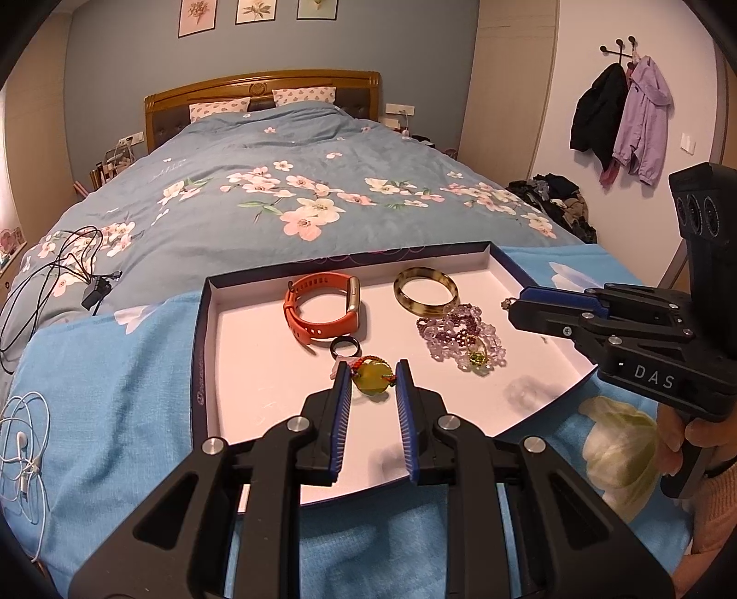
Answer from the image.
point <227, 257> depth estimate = 39 centimetres
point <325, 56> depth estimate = 151 centimetres
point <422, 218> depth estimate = 57 centimetres
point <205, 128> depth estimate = 128 centimetres
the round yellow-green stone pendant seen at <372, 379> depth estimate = 12 centimetres
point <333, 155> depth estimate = 97 centimetres
